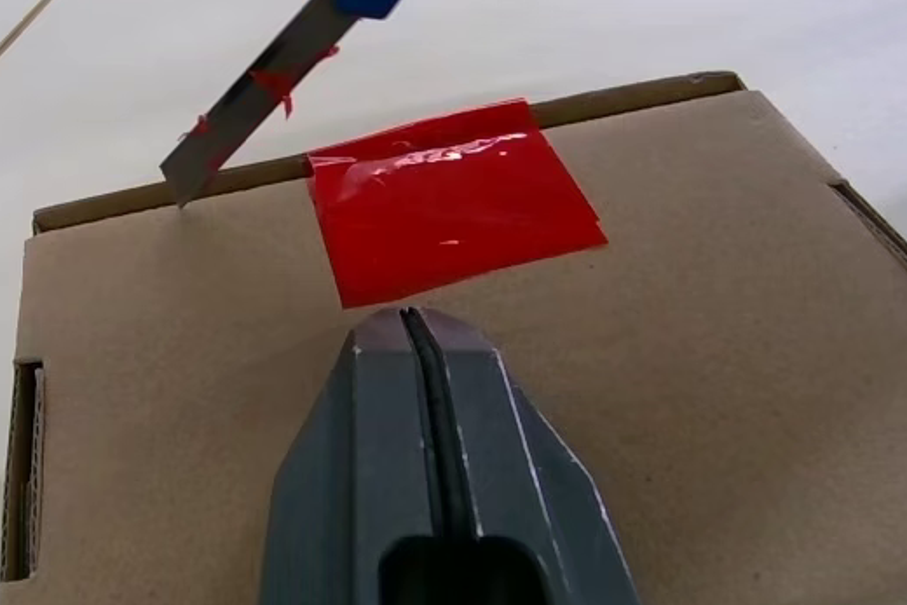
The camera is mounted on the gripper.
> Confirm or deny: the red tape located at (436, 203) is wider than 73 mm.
no
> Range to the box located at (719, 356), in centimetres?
10.1 cm
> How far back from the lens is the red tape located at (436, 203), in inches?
4.8 in
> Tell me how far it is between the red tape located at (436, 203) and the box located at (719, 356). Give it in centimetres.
5.2 cm
